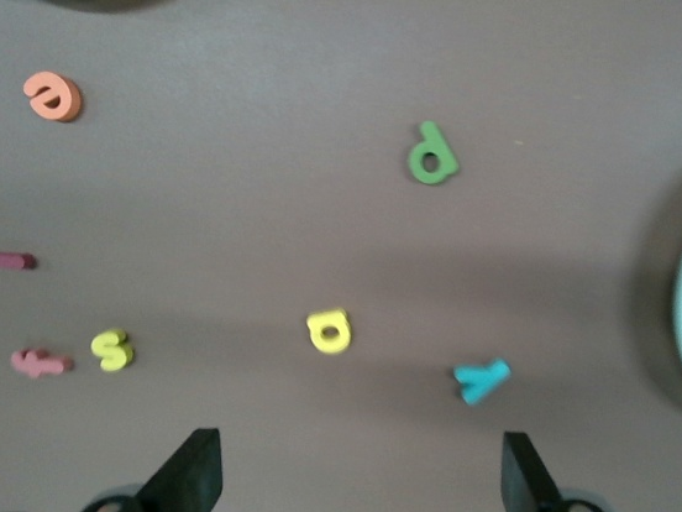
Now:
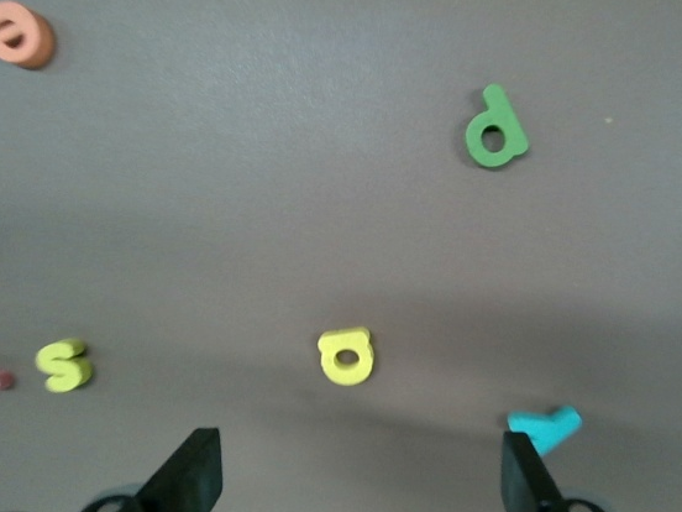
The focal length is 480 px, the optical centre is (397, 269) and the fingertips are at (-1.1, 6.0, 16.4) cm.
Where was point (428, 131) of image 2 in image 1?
[380, 158]
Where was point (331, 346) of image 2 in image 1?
[317, 324]
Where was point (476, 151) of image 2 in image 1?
[418, 172]
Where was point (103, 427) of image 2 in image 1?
[146, 396]
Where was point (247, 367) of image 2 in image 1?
[254, 344]
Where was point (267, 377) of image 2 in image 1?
[270, 351]
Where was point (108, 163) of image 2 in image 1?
[131, 190]
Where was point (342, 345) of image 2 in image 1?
[325, 323]
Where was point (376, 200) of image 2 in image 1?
[344, 211]
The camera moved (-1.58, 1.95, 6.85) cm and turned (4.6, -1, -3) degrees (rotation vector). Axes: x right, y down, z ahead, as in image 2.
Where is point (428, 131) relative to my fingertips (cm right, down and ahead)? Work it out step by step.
Match in image 1: (380, 158)
Lens distortion: small
Without the rotation = (380, 158) rotated by (-4.6, 1, 3) degrees = (393, 197)
Disparity in y = 197 − 131 = 66 px
Pixels from centre = 197 − 269 = -72 px
Depth = (focal length × move down − pixels from centre × move ahead) / disparity = (480 × 1.95 − (-72) × 6.85) / 66 = (936 − (-493.2)) / 66 = 1429.2 / 66 = 21.7 cm
Right of the camera = (x − centre x) × depth / focal length = (428 − 397) × 21.7 / 480 = 1.4 cm
Down from the camera = (y − centre y) × depth / focal length = (131 − 269) × 21.7 / 480 = -6.2 cm
From the fingertips = (right, down, depth) − fingertips = (1.4, -6.2, 21.7) − (-1.1, 6.0, 16.4) = (2.5, -12.2, 5.3) cm
Between the fingers? no
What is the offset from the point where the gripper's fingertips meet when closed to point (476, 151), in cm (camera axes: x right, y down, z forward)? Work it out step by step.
Match in image 1: (418, 172)
Lens distortion: small
Without the rotation = (418, 172) rotated by (-4.6, 1, 3) degrees = (430, 213)
Disparity in y = 213 − 151 = 62 px
Pixels from centre = 213 − 269 = -56 px
Depth = (focal length × move down − pixels from centre × move ahead) / disparity = (480 × 1.95 − (-56) × 6.85) / 62 = (936 − (-383.6)) / 62 = 1319.6 / 62 = 21.3 cm
Right of the camera = (x − centre x) × depth / focal length = (476 − 397) × 21.3 / 480 = 3.5 cm
Down from the camera = (y − centre y) × depth / focal length = (151 − 269) × 21.3 / 480 = -5.2 cm
From the fingertips = (right, down, depth) − fingertips = (3.5, -5.2, 21.3) − (-1.1, 6.0, 16.4) = (4.6, -11.2, 4.9) cm
Between the fingers? no
